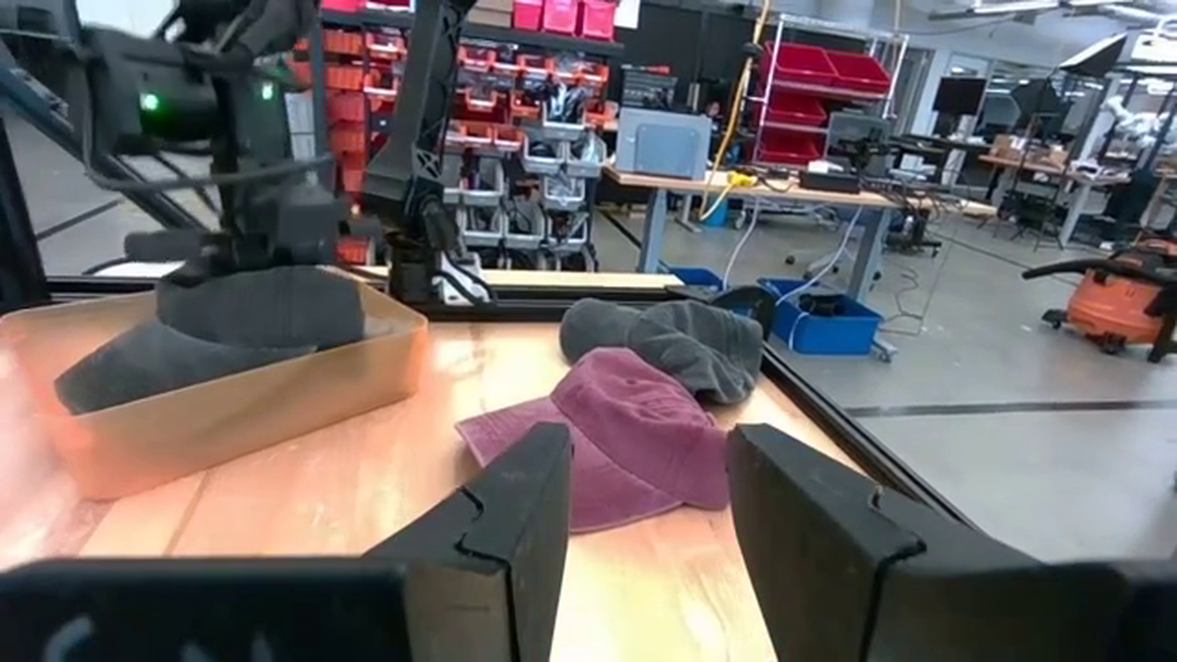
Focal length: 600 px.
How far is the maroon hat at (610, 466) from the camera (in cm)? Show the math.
Real size ≈ 11.7 cm
Opposite edges: (563, 379), (639, 520)
Apparent size = √((639 − 563)² + (520 − 379)²) = 160 px
Depth = focal length × real size / apparent size = 600 × 11.7 / 160 = 43.9 cm
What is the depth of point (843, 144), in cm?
329.8
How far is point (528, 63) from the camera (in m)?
2.077
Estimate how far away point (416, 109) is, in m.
0.594
